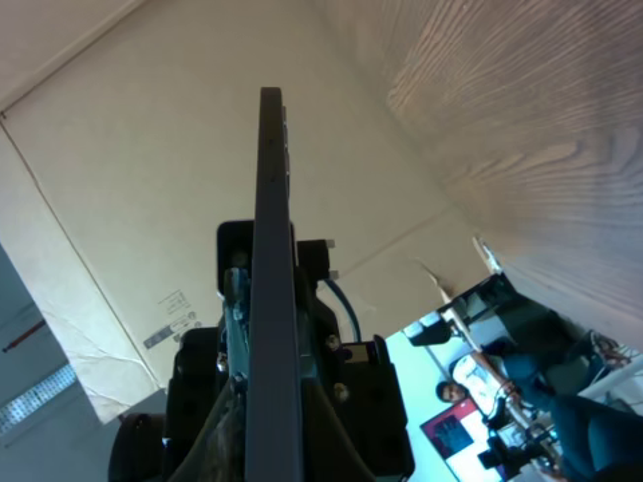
Order the surface at (256, 394) and the surface at (192, 205) by distance to the camera: which is closest?
A. the surface at (192, 205) B. the surface at (256, 394)

B

At what distance from the camera does the surface at (38, 332) appear?
A. 401.8 centimeters B. 265.7 centimeters

B

How much deeper does the surface at (48, 311) sit in the image than the surface at (535, 86)?
A. 49.7 centimeters B. 25.4 centimeters

A

Camera-to-surface at (233, 123) range?
A. 118.6 centimeters B. 39.0 centimeters C. 81.9 centimeters D. 56.5 centimeters

C

Is the camera more than 750 centimeters away from the surface at (586, 352)?
A. Yes B. No

B

